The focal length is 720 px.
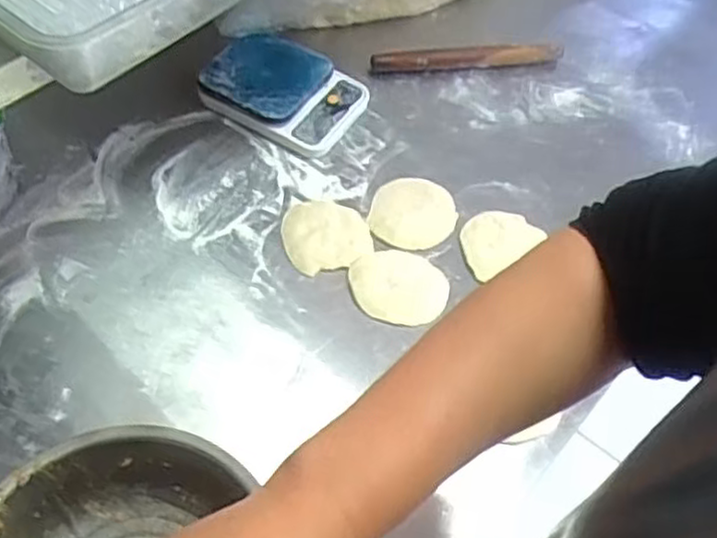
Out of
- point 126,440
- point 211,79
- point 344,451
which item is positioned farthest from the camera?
point 211,79

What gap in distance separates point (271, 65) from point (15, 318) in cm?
42.2

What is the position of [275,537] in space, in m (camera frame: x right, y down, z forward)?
(-0.035, 0.114, 0.303)

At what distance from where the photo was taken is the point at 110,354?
2.244 ft

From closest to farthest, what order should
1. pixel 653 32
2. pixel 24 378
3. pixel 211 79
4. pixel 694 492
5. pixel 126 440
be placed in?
1. pixel 694 492
2. pixel 126 440
3. pixel 24 378
4. pixel 211 79
5. pixel 653 32

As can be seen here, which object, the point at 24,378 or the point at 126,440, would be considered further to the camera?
the point at 24,378

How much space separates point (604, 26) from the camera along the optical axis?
1053 mm

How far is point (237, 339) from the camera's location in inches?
27.85

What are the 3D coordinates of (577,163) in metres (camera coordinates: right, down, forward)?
(0.258, -0.124, 0.874)

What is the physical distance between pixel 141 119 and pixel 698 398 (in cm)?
72.4

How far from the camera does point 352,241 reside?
767 millimetres

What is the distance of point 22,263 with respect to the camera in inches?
28.88

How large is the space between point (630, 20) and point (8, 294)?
901mm

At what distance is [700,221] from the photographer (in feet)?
1.195

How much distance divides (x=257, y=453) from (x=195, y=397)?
0.259 ft

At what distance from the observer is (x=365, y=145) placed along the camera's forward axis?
86.4cm

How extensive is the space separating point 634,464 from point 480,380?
0.089 meters

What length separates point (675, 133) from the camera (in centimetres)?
91.2

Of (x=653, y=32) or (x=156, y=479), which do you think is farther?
(x=653, y=32)

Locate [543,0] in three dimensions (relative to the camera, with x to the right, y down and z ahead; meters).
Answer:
(0.269, -0.391, 1.077)

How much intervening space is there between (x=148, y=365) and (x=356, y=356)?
0.202 m

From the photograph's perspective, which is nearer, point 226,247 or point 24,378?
point 24,378

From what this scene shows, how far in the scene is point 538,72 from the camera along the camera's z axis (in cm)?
95.6
